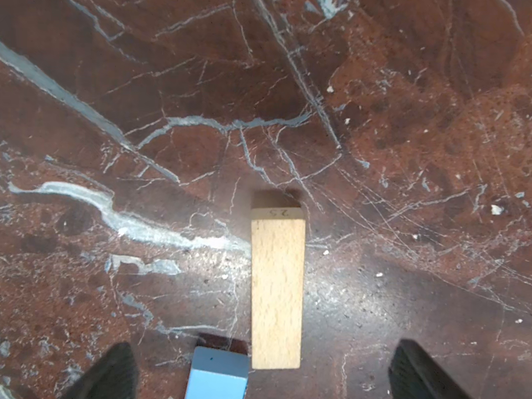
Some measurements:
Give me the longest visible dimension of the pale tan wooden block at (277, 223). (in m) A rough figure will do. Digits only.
0.08
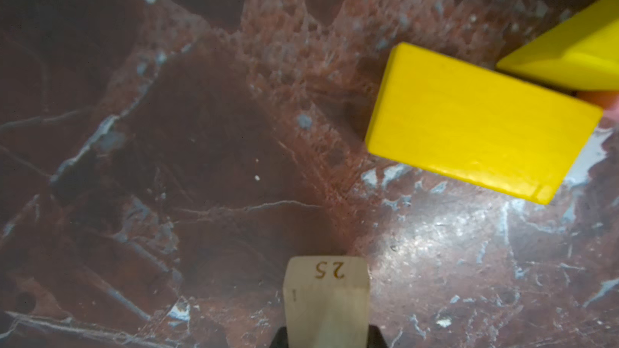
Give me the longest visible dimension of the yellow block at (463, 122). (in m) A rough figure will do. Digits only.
0.06
